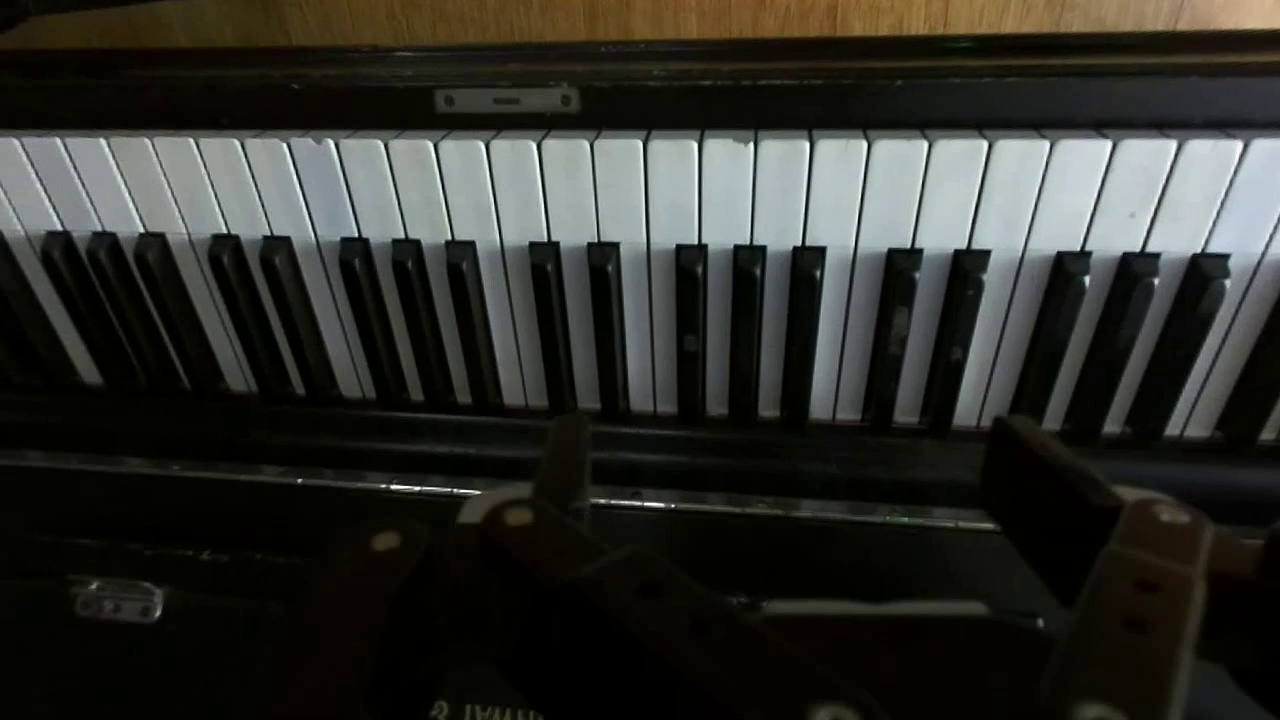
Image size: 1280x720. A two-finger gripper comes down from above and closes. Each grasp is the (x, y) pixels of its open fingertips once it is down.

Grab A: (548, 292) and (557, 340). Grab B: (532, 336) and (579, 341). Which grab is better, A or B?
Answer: B

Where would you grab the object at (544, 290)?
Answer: [[528, 317], [579, 324]]

